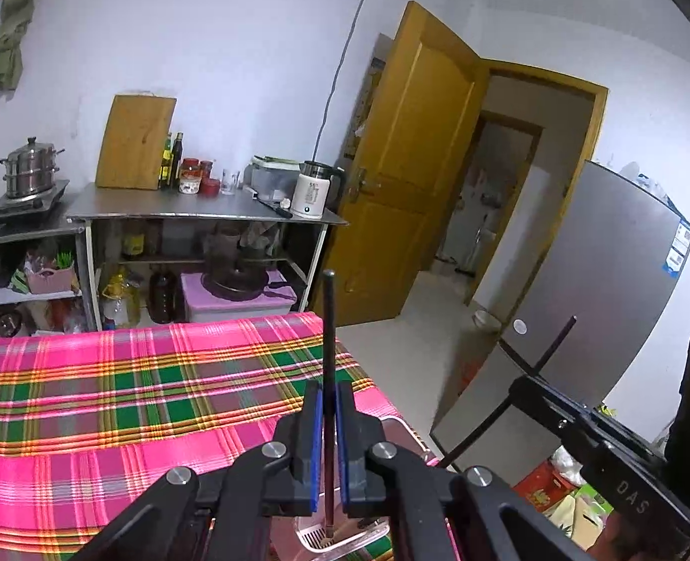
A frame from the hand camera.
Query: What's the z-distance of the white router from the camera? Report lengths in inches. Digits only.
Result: no white router visible
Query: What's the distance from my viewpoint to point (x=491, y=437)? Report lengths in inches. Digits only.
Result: 41.5
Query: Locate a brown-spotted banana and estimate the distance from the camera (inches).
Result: not in this picture
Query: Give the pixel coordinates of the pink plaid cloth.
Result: (x=110, y=411)
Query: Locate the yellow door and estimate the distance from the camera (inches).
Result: (x=404, y=186), 64.7 inches
